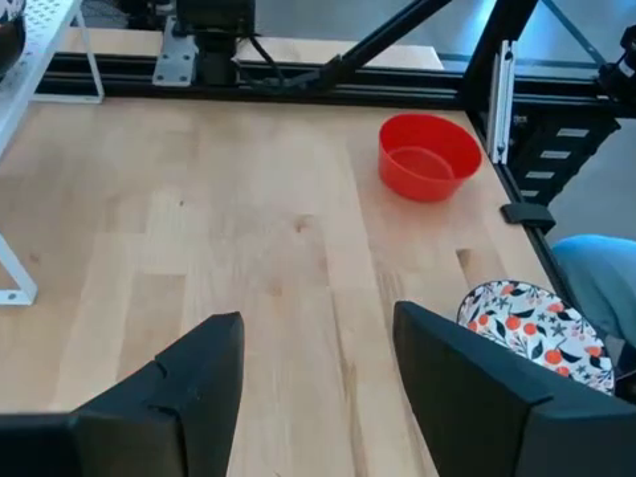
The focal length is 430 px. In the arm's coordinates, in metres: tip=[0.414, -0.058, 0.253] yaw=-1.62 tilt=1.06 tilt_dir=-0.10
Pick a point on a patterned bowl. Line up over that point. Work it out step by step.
Patterned bowl: pixel (512, 312)
Going straight down, the gripper lands: below the image
Error right in the image: about 0.219 m
Error up in the image: about 0.144 m
Image right, in the arm's axes = (cos(yaw), sin(yaw)) = (cos(-1.62), sin(-1.62)) = (-0.049, -0.999)
Image up, in the arm's axes = (-sin(yaw), cos(yaw)) = (0.999, -0.049)
Move = error right * image right + error up * image up = 0.219 * (-0.049, -0.999) + 0.144 * (0.999, -0.049) = (0.133, -0.226) m
Target = tip + move = (0.414, -0.058) + (0.133, -0.226) = (0.547, -0.284) m
Distance to move = sqrt(0.133^2 + (-0.226)^2) = 0.262 m
Lined up to begin with (within 0.02 m)? 0.262 >= 0.02, so no
